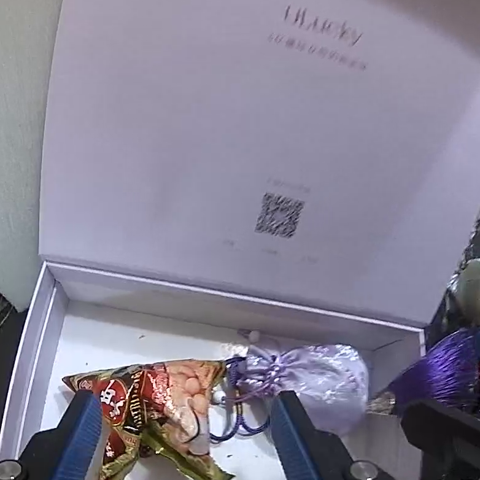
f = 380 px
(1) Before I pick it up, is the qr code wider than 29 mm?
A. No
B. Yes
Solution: A
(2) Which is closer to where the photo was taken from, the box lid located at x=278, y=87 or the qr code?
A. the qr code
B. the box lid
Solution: B
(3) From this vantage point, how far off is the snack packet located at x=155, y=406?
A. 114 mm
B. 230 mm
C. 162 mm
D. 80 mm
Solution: C
